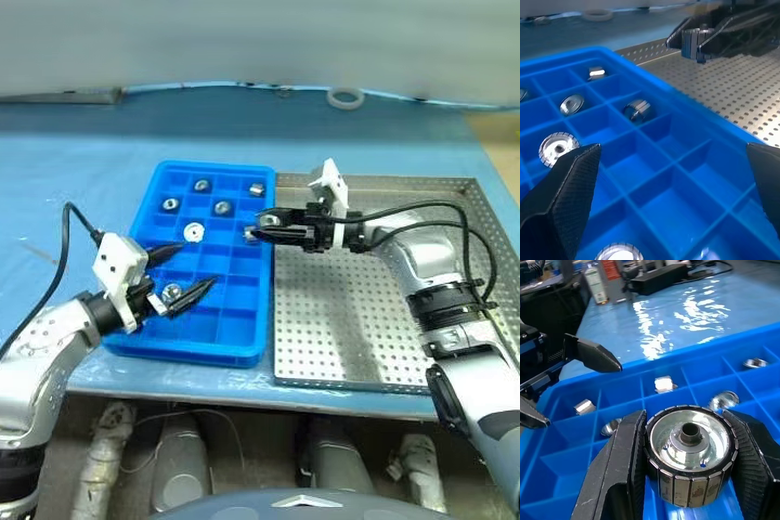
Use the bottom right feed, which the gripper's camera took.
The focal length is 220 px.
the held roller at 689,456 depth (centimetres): 7.4
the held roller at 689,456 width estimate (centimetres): 3.1
